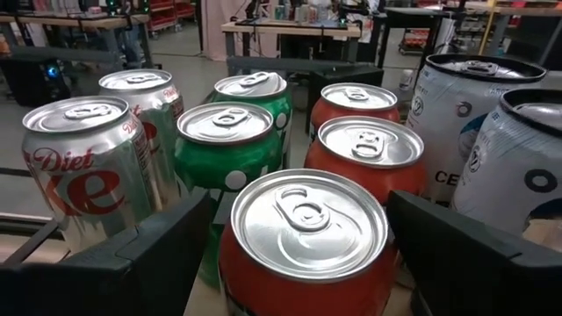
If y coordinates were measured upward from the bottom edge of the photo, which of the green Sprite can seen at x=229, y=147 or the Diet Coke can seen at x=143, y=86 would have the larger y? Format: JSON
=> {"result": "the Diet Coke can"}
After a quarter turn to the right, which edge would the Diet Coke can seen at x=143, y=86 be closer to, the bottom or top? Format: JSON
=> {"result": "top"}
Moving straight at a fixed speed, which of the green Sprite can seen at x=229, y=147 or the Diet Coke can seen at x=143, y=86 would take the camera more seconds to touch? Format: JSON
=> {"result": "the Diet Coke can"}
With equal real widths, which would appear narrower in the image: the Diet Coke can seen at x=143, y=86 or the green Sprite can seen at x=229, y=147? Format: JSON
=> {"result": "the Diet Coke can"}
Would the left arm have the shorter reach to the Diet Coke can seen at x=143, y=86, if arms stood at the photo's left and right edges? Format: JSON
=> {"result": "yes"}
